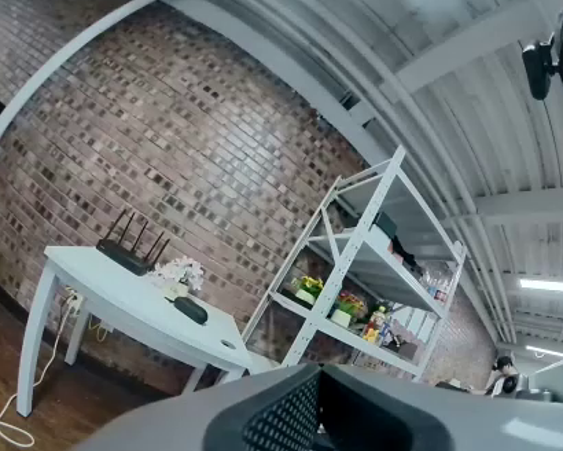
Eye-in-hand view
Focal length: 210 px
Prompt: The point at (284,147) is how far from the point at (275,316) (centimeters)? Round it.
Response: Looks like 117 cm.

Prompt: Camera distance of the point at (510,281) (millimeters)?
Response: Roughly 2104 mm from the viewpoint.

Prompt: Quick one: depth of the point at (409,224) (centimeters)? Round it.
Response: Estimated at 126 cm.

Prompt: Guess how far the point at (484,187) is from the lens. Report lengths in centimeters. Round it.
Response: About 162 cm from the camera.

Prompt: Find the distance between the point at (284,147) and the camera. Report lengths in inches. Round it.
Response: 58 in from the camera.

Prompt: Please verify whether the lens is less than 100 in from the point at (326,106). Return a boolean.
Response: true

